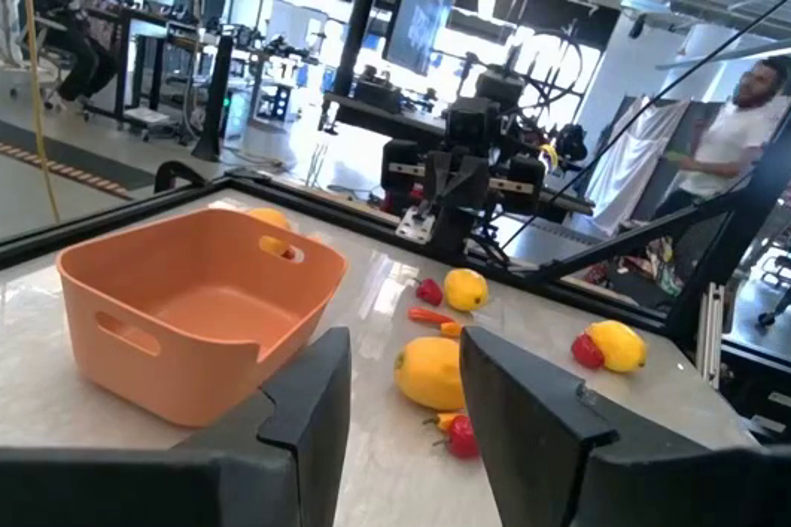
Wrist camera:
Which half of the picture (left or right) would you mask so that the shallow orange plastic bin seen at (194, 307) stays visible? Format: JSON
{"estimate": "right"}
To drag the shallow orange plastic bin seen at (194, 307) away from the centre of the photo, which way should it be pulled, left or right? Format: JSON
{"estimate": "left"}
